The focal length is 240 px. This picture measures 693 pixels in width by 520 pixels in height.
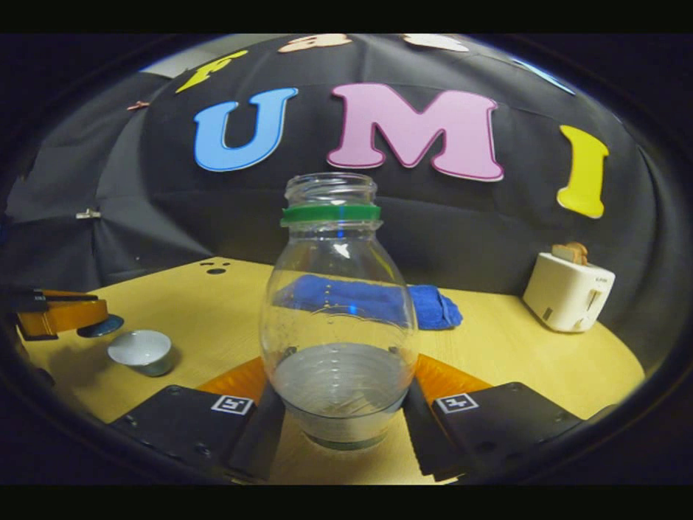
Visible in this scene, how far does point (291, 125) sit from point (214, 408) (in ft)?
1.988

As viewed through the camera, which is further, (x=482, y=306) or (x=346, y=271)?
(x=482, y=306)

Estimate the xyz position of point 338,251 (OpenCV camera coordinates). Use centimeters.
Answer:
(-0.3, -0.3, 7.9)

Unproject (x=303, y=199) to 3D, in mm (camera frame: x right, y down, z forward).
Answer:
(-15, -25, 81)

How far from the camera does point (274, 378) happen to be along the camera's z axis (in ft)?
0.267

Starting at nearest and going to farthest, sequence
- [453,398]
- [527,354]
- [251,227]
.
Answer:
[453,398]
[527,354]
[251,227]

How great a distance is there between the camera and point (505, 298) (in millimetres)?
495

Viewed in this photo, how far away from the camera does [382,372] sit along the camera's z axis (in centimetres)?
8.0

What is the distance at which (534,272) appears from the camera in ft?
1.474

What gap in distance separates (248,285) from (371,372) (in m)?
0.508

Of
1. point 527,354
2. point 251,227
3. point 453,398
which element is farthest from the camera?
point 251,227

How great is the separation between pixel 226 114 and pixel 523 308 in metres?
0.964

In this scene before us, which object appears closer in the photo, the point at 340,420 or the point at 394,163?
the point at 340,420

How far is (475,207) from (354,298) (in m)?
0.491

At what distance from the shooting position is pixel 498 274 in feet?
1.637

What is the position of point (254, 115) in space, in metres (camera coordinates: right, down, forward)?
(-0.236, -0.431, 0.469)

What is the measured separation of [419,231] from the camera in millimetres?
512

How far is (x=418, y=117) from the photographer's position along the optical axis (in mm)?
403

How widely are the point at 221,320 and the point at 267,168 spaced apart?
0.422 meters

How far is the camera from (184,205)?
25.30 inches

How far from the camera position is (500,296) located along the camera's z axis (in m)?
0.508

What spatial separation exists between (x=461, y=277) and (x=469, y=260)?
0.182ft
